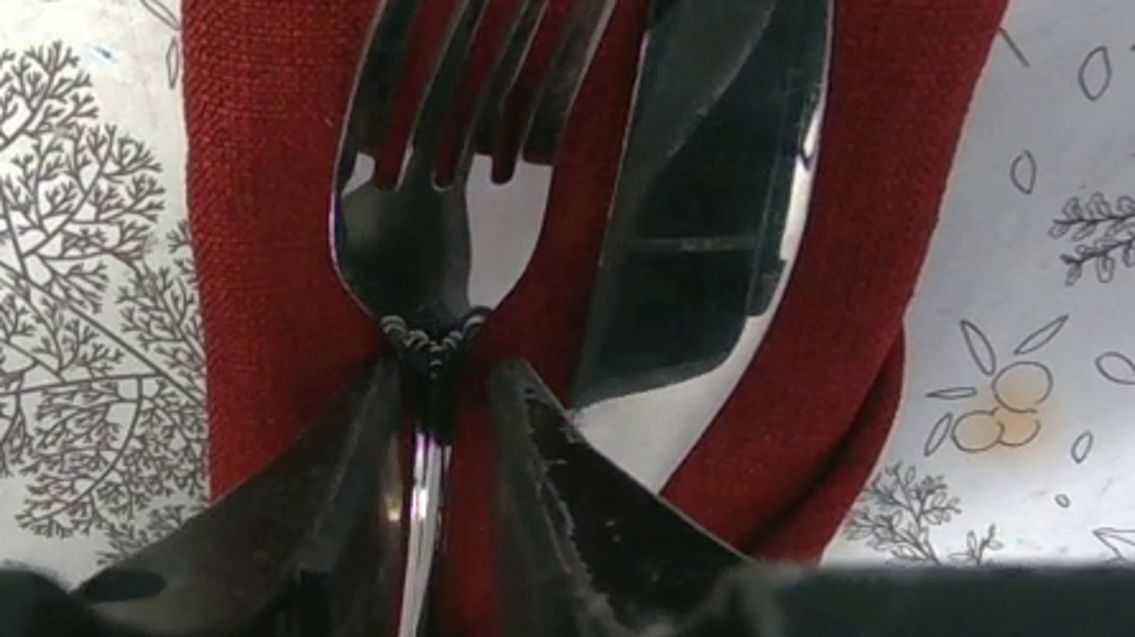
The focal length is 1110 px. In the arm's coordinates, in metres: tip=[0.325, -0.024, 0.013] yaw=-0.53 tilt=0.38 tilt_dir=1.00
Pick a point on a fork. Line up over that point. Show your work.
Fork: at (439, 230)
Going straight down, the gripper lands at: (440, 379)
Offset right in the image ≈ 0.000 m
Offset up in the image ≈ 0.028 m
Image right, in the arm's axes = (cos(yaw), sin(yaw)) = (cos(-0.53), sin(-0.53)) = (0.863, -0.506)
Image up, in the arm's axes = (-sin(yaw), cos(yaw)) = (0.506, 0.863)
Move = offset right × image right + offset up × image up = 0.000 × (0.863, -0.506) + 0.028 × (0.506, 0.863) = (0.014, 0.024) m
Goal = tip + move = (0.325, -0.024) + (0.014, 0.024) = (0.339, 0.000) m
Distance to move = √(0.014² + 0.024²) = 0.028 m
Lined up before the move (within 0.02 m)? 0.028 ≥ 0.02, so no
